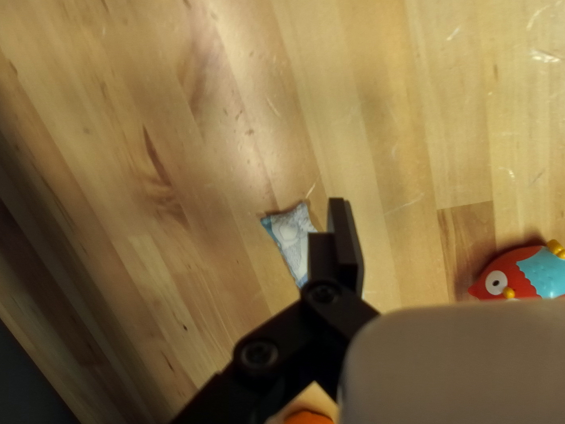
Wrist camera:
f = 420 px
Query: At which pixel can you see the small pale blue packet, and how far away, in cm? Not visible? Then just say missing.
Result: (288, 232), 29 cm
